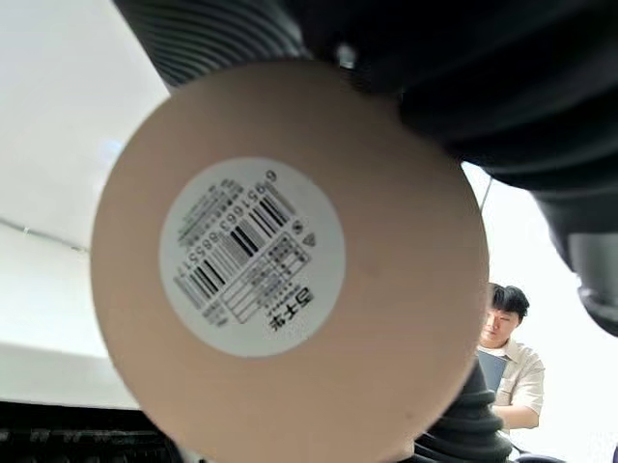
Question: Estimate how far from the lens pixel [461, 177] is. In millimeters, please. Tell me briefly.
Answer: Looks like 64 millimetres.

Question: Could you estimate how far pixel [253, 117] is from the camera, in millimeters? Tell me briefly.
Answer: That's 69 millimetres.

Question: For this image, determine the depth of pixel [391, 329]. In millimeters, please. Tell me briefly.
Answer: About 64 millimetres.

Question: distance camera pixel [426, 443]
In millimeters, please. Tell me briefly.
Answer: It's roughly 150 millimetres from the lens.

Question: Can you tell how far pixel [245, 15] is from the camera, in millimeters? Tell me briefly.
Answer: It's about 67 millimetres away.

